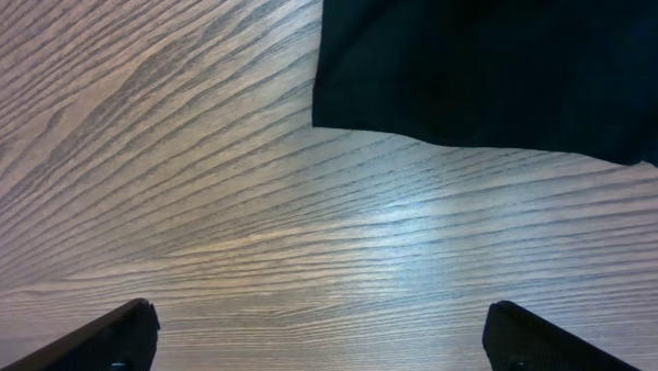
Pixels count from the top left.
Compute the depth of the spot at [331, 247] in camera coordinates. 22.3 cm
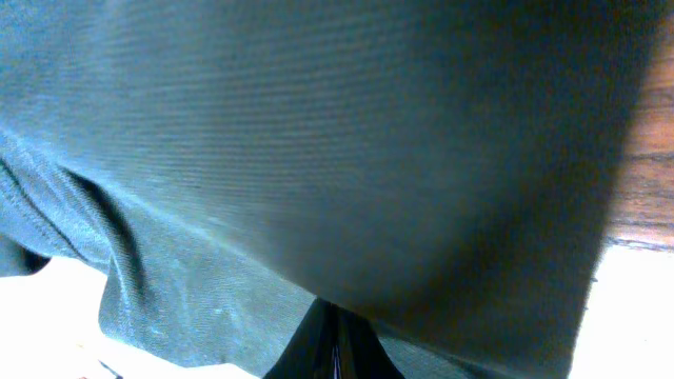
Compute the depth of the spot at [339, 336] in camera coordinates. 7.2 cm
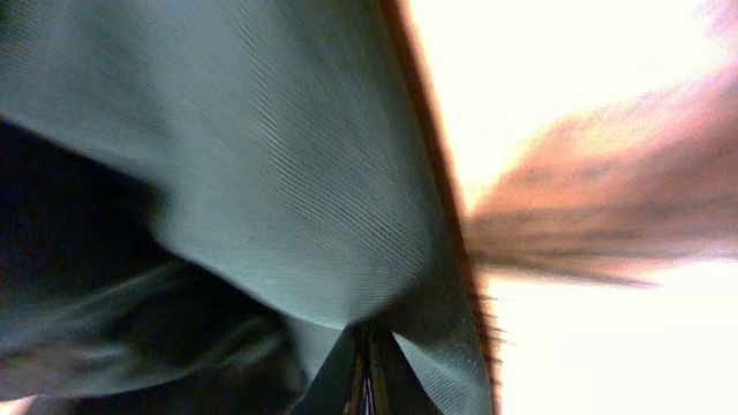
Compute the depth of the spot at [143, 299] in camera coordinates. 12.8 cm
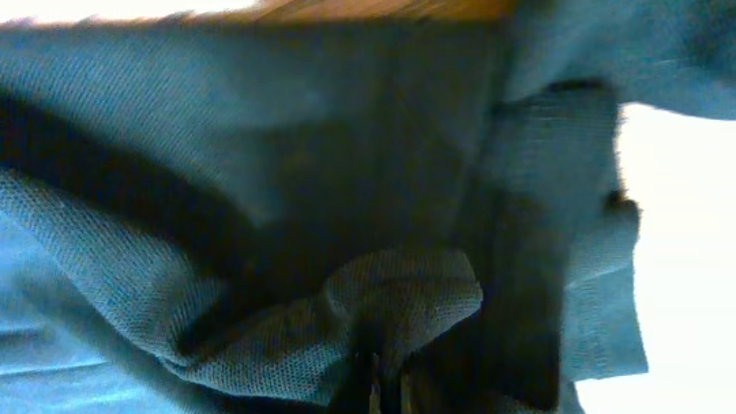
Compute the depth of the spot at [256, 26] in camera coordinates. 10.0 cm
